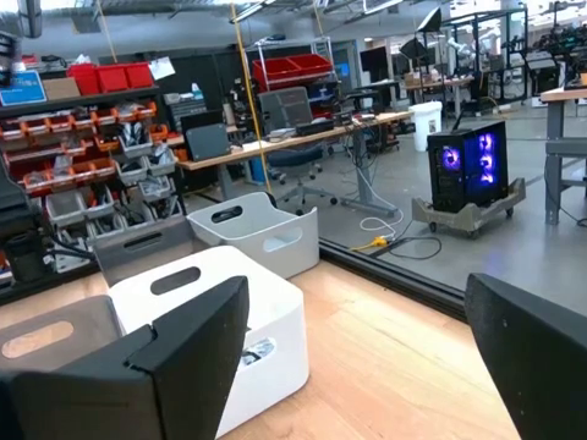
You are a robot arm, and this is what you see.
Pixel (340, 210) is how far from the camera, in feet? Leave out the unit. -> 10.6
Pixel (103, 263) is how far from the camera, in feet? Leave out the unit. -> 1.9
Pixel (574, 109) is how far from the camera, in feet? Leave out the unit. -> 8.2
